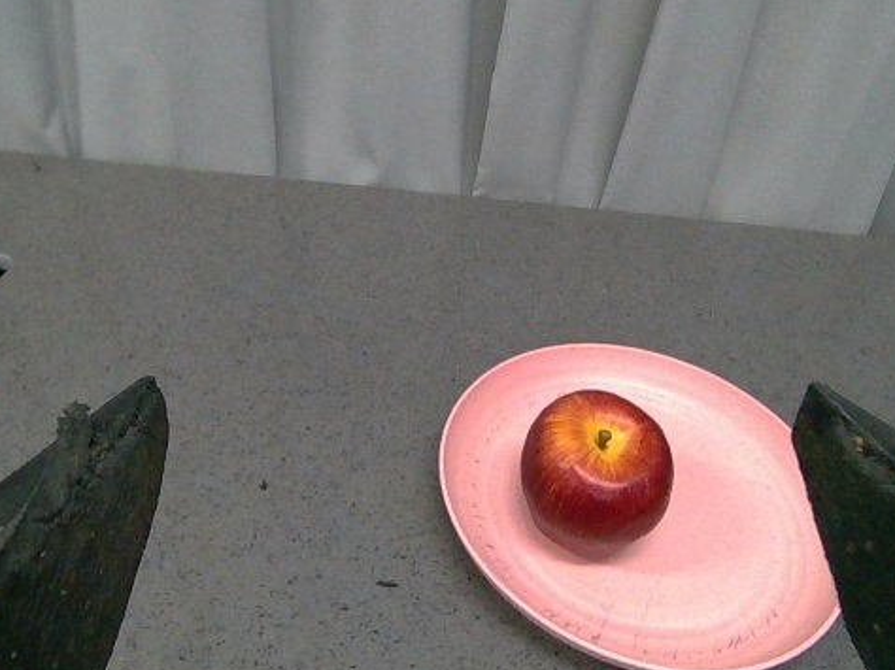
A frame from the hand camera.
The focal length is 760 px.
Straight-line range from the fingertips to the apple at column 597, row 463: 11.8 inches.
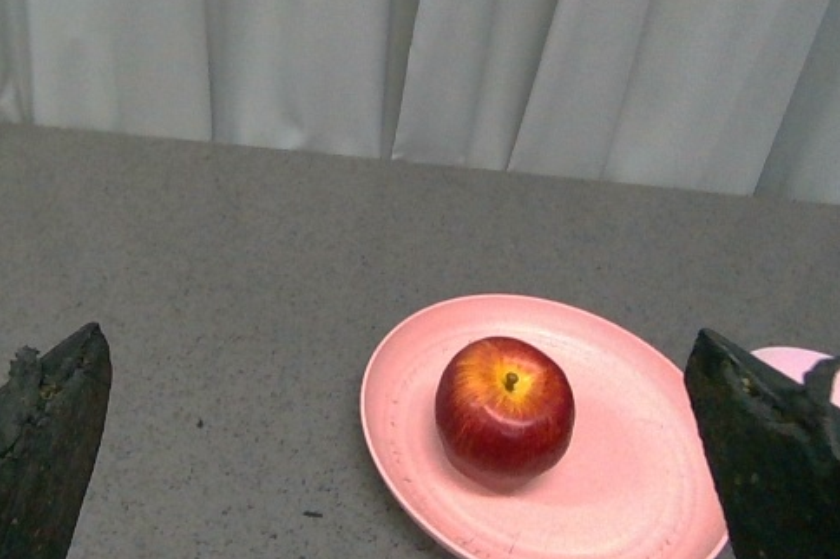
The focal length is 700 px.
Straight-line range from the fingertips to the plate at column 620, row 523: 14.4 inches.
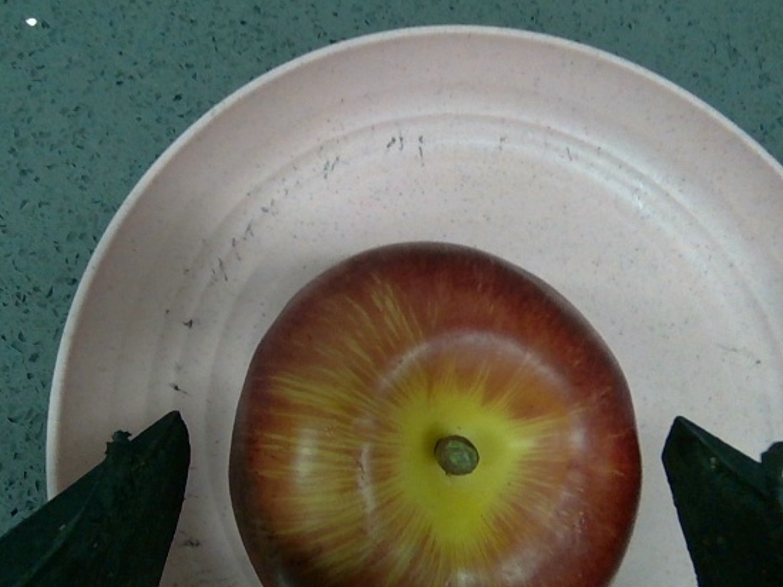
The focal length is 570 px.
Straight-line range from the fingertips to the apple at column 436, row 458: 0.5 inches.
